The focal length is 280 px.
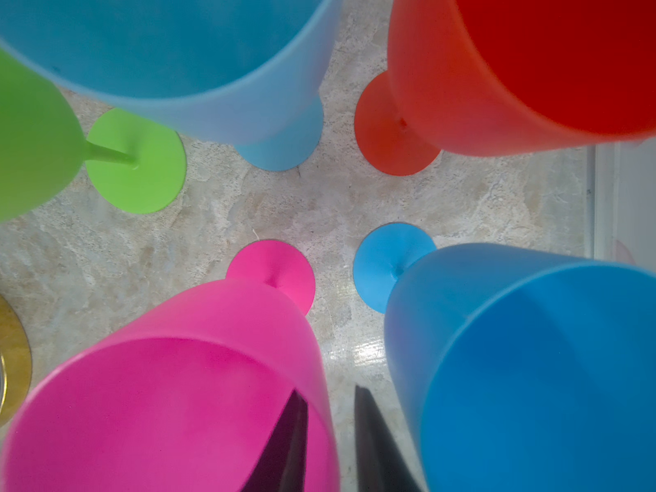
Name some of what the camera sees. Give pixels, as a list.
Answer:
- blue wine glass (554, 374)

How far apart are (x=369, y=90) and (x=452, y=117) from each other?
0.152 metres

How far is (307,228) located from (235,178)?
6.8cm

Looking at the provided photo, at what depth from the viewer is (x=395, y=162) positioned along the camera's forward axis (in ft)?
0.731

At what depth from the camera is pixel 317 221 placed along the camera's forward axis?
22.9cm

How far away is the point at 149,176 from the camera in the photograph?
0.217 metres

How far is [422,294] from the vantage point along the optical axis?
0.305 ft

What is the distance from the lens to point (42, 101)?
4.19 inches

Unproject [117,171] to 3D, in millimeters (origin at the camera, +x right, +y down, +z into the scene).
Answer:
(-162, -53, 215)

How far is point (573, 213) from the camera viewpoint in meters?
0.235

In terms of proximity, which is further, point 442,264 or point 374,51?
point 374,51

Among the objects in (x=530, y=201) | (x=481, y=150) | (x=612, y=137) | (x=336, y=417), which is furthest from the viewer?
(x=336, y=417)

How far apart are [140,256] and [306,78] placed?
21.7cm

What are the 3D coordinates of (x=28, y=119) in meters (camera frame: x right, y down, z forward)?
(-0.106, -0.042, 0.100)

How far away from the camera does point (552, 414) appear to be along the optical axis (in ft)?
0.360

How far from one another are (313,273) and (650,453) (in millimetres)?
192

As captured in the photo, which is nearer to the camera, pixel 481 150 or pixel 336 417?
pixel 481 150

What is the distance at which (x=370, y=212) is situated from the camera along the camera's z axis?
0.753ft
